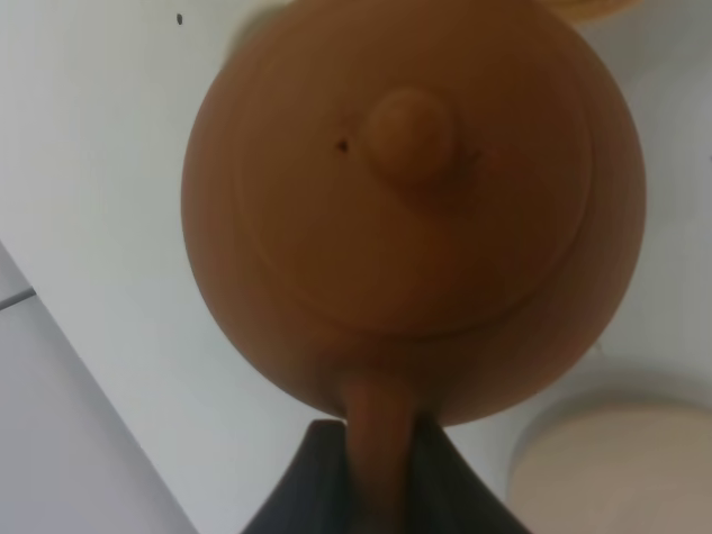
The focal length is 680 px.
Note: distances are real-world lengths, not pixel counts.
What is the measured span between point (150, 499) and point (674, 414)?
0.234m

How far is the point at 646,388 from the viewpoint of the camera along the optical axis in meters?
0.200

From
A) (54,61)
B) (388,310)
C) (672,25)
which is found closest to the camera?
(388,310)

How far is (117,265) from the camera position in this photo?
276mm

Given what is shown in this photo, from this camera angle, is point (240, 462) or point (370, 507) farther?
point (240, 462)

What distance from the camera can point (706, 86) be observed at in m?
0.171

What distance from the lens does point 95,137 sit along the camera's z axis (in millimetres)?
257

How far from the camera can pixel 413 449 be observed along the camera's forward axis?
3.80 inches

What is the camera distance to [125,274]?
27.6cm

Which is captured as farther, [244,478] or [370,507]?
[244,478]

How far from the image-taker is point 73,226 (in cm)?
27.9

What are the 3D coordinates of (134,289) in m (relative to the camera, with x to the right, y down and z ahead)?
(-0.089, 0.009, 0.277)

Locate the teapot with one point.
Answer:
(413, 200)

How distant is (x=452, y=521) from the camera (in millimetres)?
76

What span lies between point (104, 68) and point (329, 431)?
0.627 feet

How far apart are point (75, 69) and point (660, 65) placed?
19.4 cm

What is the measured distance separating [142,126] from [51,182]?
0.058 metres

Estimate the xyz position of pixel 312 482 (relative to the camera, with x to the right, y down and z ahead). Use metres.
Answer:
(-0.005, 0.027, 0.085)
